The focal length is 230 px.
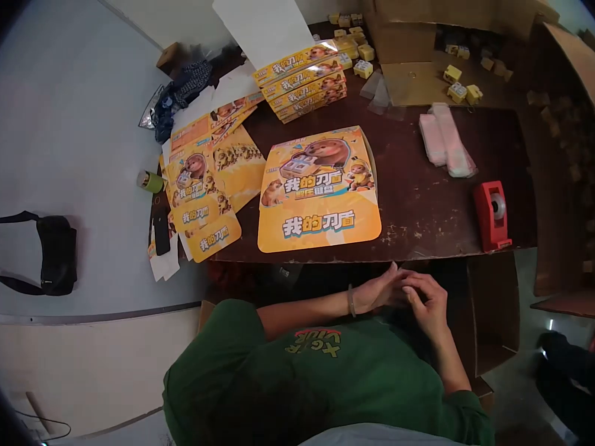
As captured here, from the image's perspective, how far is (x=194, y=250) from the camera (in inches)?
25.28

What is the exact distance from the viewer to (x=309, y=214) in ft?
1.180

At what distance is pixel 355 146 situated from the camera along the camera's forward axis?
397mm

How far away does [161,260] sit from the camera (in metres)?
0.690

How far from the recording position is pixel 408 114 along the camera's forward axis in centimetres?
49.5

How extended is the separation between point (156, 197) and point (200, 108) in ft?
1.197

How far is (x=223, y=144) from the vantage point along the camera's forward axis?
63.3cm

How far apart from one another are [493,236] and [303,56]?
1.840 ft

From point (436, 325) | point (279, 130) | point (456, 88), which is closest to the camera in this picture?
point (436, 325)

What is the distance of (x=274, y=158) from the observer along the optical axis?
45.7 centimetres

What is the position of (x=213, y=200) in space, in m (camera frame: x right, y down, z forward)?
(-0.245, -0.065, 0.630)

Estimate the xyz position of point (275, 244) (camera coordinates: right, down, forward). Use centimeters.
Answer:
(-3.5, 3.4, 35.8)

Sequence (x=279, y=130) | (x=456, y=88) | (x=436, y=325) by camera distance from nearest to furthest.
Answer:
(x=436, y=325) → (x=456, y=88) → (x=279, y=130)

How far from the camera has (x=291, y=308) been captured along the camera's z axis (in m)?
0.424

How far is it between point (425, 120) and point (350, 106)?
8.08 inches

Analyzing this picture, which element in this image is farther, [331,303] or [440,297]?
[331,303]

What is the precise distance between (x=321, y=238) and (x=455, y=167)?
36.8cm

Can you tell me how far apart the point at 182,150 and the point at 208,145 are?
0.120 meters

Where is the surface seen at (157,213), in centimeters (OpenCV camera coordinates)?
(-51.7, -3.2, 73.3)

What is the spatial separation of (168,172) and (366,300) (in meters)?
0.731

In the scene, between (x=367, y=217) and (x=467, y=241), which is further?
(x=467, y=241)

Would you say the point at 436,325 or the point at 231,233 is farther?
the point at 231,233

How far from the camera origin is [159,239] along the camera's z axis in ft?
2.301
